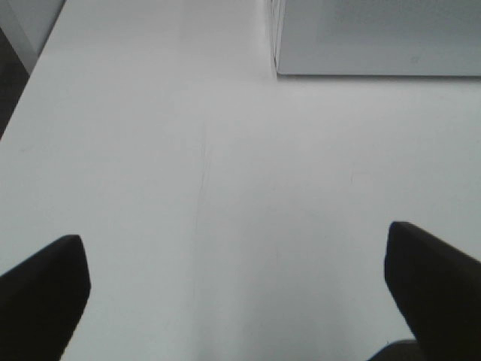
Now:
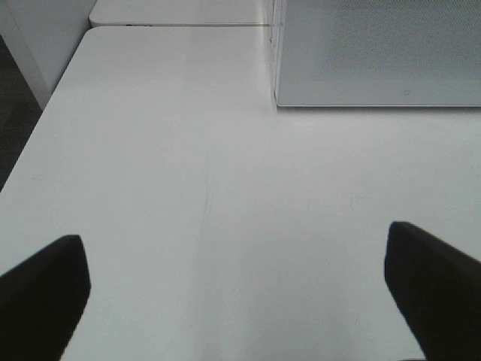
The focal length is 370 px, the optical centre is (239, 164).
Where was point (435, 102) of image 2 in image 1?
[443, 69]
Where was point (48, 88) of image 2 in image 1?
[34, 49]
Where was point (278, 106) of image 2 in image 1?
[278, 74]
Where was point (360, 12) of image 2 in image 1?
out of view
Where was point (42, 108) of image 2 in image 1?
[29, 72]
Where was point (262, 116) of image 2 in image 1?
[261, 82]
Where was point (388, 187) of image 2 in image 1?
[391, 159]
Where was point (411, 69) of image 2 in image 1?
[420, 33]
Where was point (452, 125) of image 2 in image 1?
[459, 94]
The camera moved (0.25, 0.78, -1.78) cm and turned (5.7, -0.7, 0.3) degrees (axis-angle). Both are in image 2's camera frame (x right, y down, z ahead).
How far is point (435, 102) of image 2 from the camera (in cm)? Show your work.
Match in image 1: (443, 69)
Lens distortion: small
Without the rotation = (443, 69) rotated by (-5.7, 0.7, -0.3) degrees = (444, 106)
Shift in x = 444 - 435 = 9 px, too small to triangulate
Estimated depth: about 52.5 cm
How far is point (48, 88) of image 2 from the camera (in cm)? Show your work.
Match in image 1: (34, 49)
Lens distortion: small
Without the rotation = (34, 49) rotated by (-5.7, 0.7, -0.3) degrees = (44, 90)
Shift in x = 44 - 48 = -4 px, too small to triangulate
Estimated depth: about 57.4 cm
